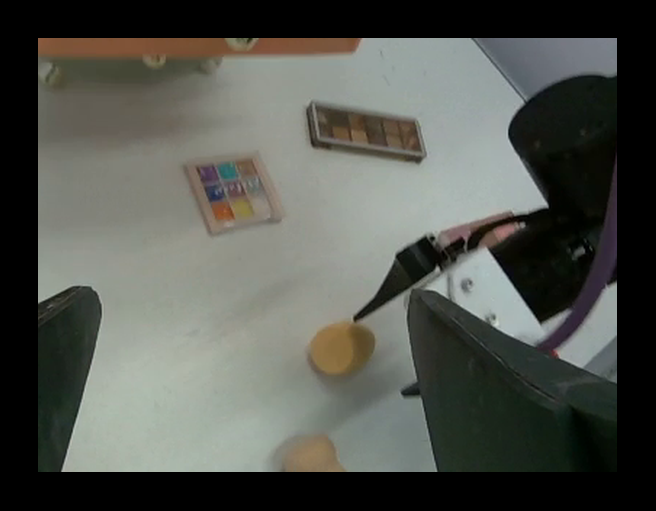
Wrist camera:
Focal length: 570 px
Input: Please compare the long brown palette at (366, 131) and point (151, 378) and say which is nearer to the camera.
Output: point (151, 378)
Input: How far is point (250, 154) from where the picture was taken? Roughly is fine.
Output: 21 in
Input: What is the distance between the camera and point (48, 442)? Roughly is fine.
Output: 5 in
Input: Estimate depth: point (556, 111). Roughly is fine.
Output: 12 in
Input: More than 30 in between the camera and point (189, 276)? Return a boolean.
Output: false
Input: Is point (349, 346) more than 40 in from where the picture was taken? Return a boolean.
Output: false
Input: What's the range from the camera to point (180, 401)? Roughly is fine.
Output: 16 in
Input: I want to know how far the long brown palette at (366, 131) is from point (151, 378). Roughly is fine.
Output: 13 in
